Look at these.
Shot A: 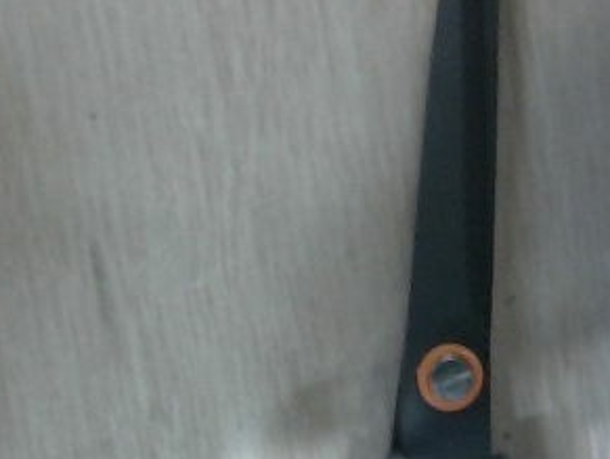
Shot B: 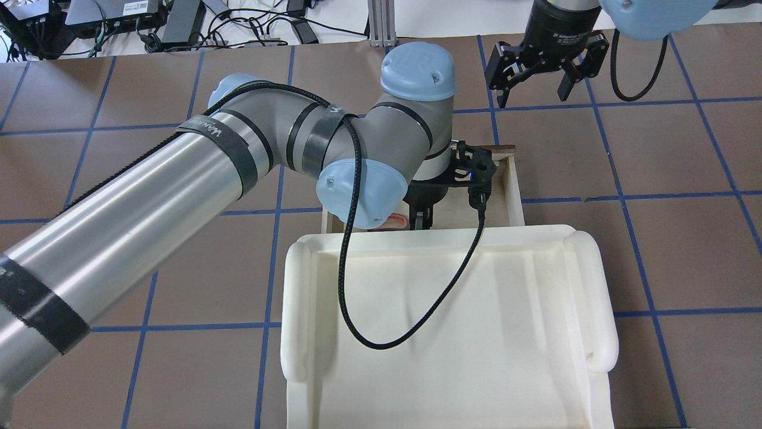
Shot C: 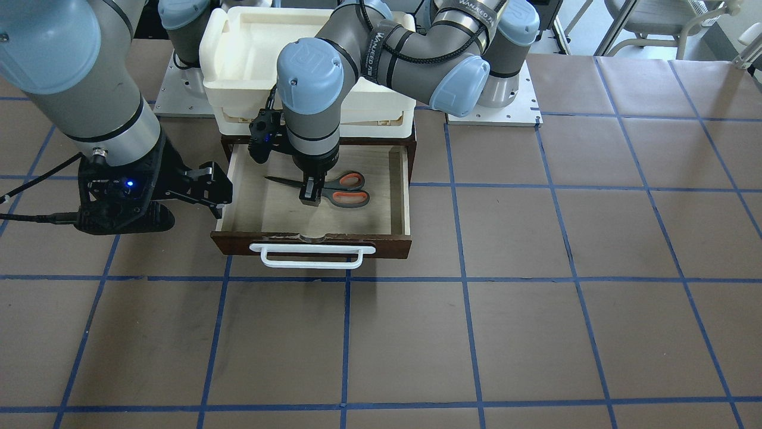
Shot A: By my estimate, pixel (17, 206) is 17.7 cm from the camera.
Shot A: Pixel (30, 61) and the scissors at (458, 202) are 8.3 cm apart.
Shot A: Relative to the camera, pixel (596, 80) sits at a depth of 17.2 cm.
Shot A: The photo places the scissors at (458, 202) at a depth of 13.8 cm.
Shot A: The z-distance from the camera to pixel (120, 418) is 18.1 cm.
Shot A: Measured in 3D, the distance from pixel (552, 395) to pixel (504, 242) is 3.0 cm.
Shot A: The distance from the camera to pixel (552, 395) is 18.0 cm.
